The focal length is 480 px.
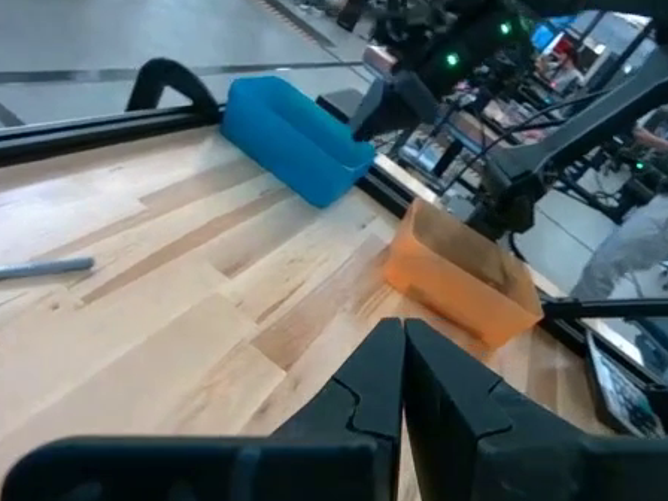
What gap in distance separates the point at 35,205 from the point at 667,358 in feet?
7.360

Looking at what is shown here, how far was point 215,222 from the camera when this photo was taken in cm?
47.2

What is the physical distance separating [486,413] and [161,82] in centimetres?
61.2

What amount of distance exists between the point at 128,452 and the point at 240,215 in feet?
1.572

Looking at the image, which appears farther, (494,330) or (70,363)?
(494,330)

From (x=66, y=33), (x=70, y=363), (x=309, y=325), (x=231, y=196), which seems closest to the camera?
(x=70, y=363)

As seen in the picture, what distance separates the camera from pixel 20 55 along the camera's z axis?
2.131 m

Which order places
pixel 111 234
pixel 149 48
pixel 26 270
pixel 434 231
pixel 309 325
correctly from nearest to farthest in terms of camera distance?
pixel 26 270 < pixel 111 234 < pixel 309 325 < pixel 434 231 < pixel 149 48

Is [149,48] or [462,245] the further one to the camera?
[149,48]

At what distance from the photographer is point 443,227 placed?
61.8 centimetres

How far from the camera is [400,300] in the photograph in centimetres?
53.9

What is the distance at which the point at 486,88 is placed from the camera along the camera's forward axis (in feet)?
5.189

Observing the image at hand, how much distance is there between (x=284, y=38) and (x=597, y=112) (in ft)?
14.359

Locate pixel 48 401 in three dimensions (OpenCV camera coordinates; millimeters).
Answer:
(-157, 84, 273)

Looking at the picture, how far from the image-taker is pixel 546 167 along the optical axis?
602 millimetres

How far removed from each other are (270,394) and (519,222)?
444 mm

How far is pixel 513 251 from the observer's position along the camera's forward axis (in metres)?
0.665

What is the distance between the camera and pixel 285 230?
1.720 ft

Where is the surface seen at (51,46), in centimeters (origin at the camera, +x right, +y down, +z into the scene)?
(-129.7, -93.6, 231.2)

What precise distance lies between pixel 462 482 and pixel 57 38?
289.3cm

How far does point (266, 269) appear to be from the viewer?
459 mm

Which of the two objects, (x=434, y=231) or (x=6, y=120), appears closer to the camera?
(x=434, y=231)

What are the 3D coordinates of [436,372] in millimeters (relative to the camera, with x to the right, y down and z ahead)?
(16, 20, 76)
